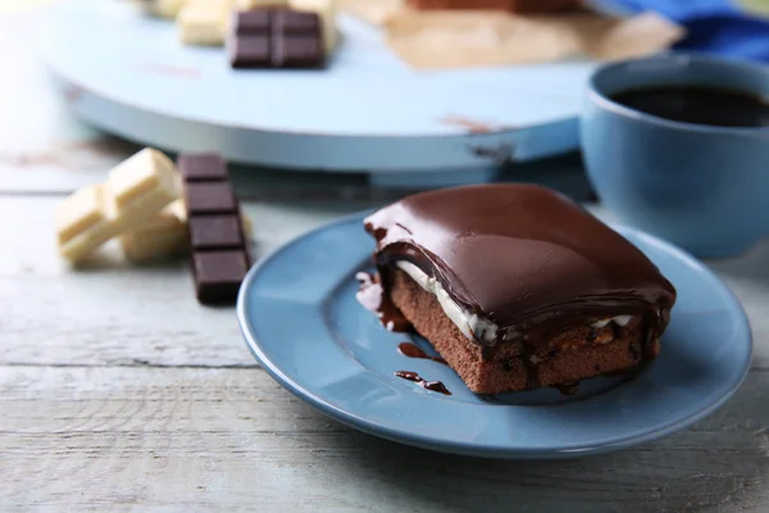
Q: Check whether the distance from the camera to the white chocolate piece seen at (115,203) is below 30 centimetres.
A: No.
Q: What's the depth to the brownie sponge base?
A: About 45.2 centimetres.
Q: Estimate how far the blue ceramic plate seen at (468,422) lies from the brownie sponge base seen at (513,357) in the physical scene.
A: About 3.5 centimetres.
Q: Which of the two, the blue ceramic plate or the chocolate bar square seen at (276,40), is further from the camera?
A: The chocolate bar square.
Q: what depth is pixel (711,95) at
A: About 59.6 centimetres.
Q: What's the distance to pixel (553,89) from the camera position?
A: About 67.1 centimetres.
